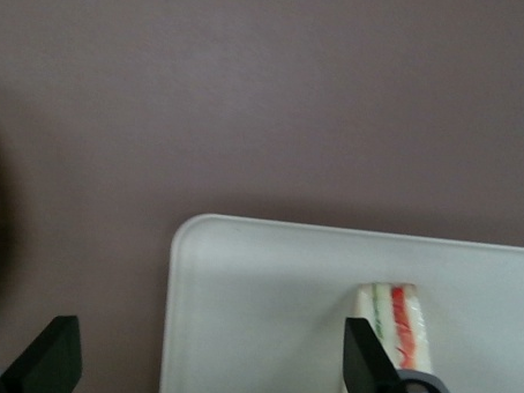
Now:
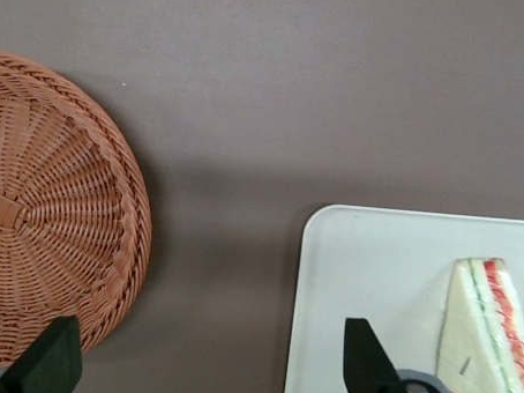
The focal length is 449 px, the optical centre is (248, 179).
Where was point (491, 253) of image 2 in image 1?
[400, 277]
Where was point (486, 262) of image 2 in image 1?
[394, 289]
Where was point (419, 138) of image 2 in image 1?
[309, 138]
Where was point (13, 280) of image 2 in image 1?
out of view
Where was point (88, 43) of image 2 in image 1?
out of view
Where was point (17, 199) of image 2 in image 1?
out of view
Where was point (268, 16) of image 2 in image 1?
out of view
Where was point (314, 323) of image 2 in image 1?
[192, 354]
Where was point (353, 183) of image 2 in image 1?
[234, 189]
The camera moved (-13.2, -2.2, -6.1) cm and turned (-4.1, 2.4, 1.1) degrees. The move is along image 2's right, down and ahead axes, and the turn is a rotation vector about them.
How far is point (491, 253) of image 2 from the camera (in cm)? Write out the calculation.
Match in image 1: (400, 277)
Lens distortion: small
Corrected for the turn = (400, 277) rotated by (4.1, -2.4, -1.1) degrees = (379, 240)
Shift in x = 379 - 491 = -112 px
Pixels from centre = 379 - 248 = 131 px
Depth = (focal length · move right - pixels from centre · move ahead) / shift = (449 · (-13.2) - 131 · (-6.1)) / (-112) = (-5926.8 - (-799.1)) / (-112) = -5127.7 / (-112) = 45.8 cm
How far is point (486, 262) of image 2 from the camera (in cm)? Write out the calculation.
Match in image 1: (394, 289)
Lens distortion: small
Corrected for the turn = (394, 289) rotated by (4.1, -2.4, -1.1) degrees = (373, 252)
Shift in x = 373 - 486 = -113 px
Pixels from centre = 373 - 248 = 125 px
Depth = (focal length · move right - pixels from centre · move ahead) / shift = (449 · (-13.2) - 125 · (-6.1)) / (-113) = (-5926.8 - (-762.5)) / (-113) = -5164.3 / (-113) = 45.7 cm
